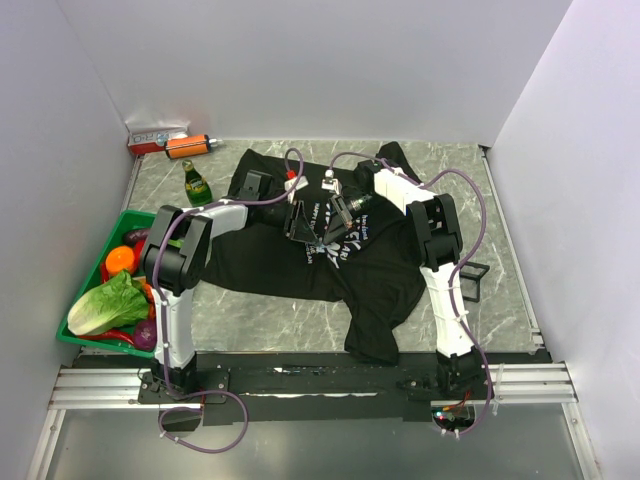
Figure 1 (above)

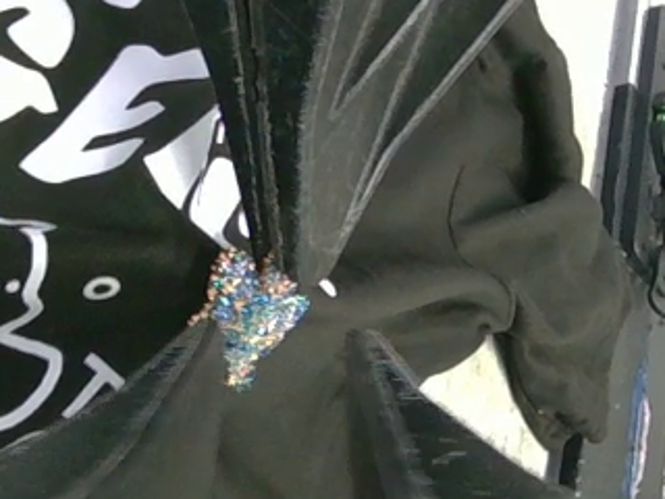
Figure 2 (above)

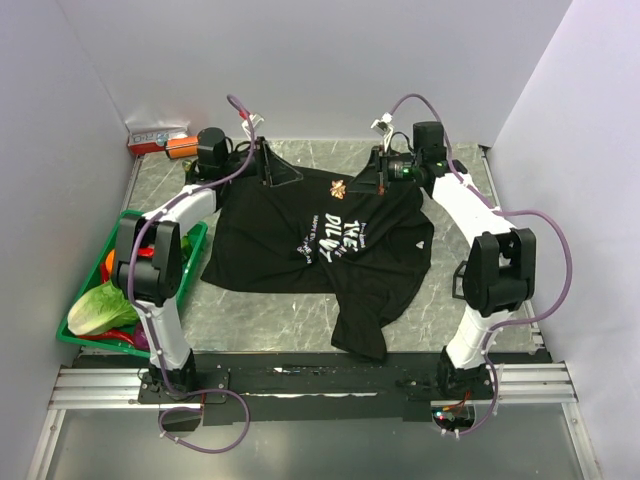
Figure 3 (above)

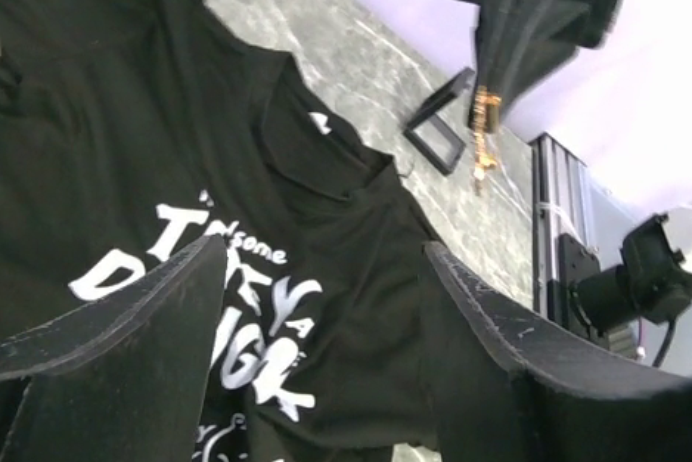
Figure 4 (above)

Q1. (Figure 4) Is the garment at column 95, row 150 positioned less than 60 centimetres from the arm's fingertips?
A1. yes

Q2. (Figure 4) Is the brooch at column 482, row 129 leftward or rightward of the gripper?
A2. right

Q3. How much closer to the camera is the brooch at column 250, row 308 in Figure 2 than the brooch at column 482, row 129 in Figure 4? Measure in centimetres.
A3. 7.3 centimetres

